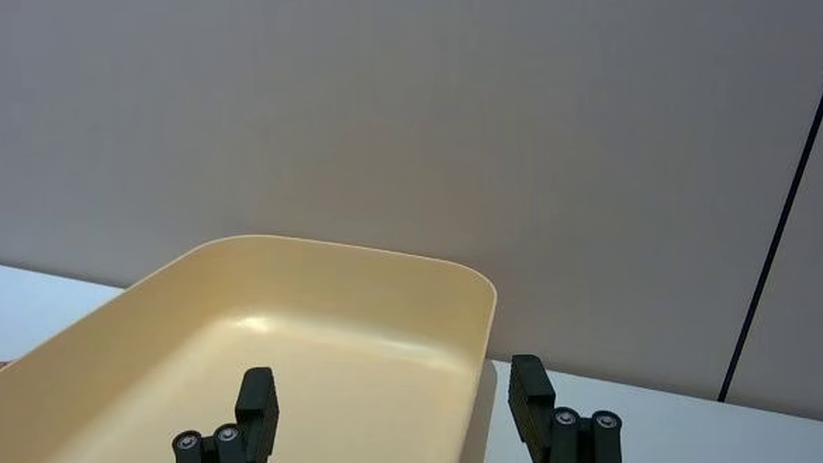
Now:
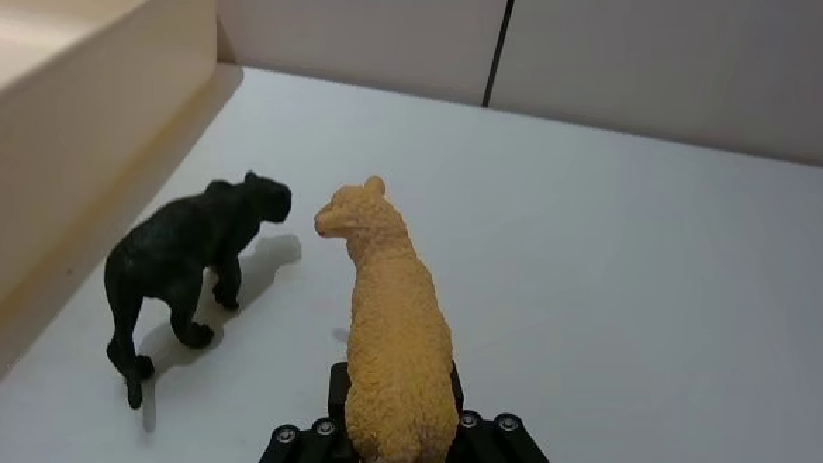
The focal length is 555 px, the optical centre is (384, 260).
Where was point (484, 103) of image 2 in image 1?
[721, 397]
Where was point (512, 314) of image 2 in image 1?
out of view
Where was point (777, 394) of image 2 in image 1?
out of view
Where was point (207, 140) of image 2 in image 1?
[489, 455]
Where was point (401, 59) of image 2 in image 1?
[637, 360]
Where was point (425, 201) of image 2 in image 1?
out of view
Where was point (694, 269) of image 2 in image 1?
out of view
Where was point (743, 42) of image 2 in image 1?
out of view
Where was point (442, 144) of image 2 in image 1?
[699, 455]
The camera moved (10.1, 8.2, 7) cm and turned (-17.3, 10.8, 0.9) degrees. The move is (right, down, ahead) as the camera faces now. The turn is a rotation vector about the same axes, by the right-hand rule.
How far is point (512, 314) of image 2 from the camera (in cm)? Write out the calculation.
In image 1: out of view, so can't triangulate
Estimated depth ≈ 24.6 cm
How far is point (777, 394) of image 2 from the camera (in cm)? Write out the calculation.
In image 1: out of view, so can't triangulate
Estimated depth ≈ 22.9 cm
